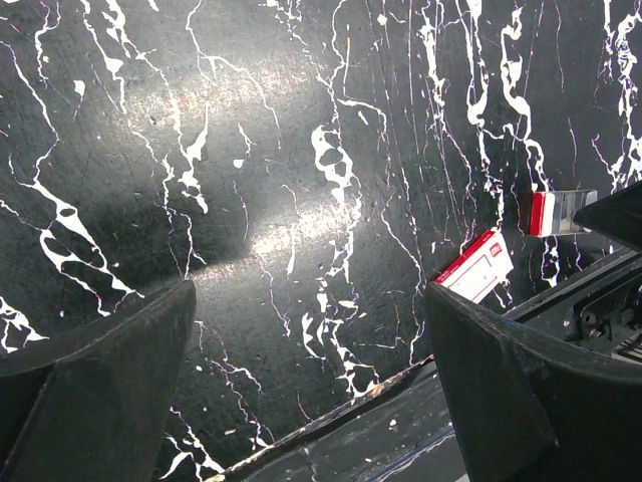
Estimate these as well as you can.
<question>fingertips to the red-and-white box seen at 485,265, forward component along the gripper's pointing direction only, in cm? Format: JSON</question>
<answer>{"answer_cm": 10.8}</answer>
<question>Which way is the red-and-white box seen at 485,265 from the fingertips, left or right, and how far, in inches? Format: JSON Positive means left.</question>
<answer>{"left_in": -5.5}</answer>
